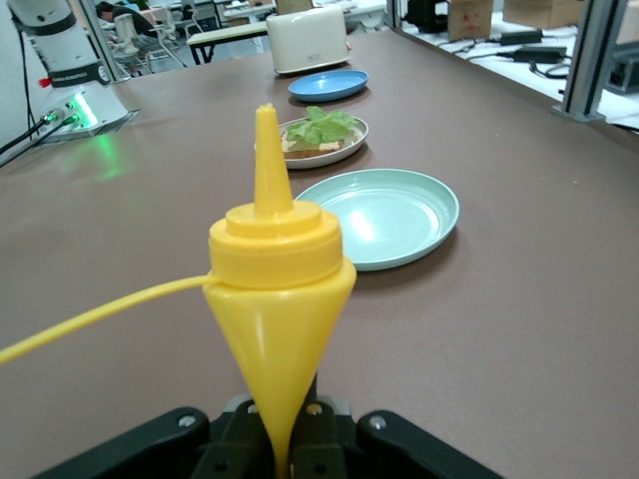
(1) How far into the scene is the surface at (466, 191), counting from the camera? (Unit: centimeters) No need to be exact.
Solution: 49
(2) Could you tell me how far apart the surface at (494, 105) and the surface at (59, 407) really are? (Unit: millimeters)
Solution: 787
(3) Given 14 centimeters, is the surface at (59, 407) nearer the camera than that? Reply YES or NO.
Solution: NO
